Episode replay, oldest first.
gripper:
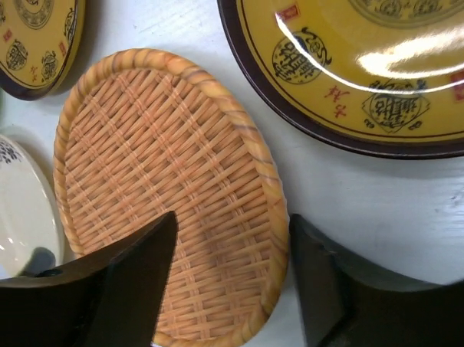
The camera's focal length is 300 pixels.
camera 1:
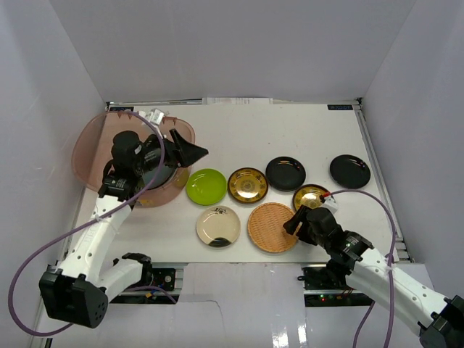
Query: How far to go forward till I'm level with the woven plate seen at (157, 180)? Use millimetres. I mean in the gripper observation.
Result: 34
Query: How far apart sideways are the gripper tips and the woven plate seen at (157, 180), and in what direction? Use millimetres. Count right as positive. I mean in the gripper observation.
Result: -46
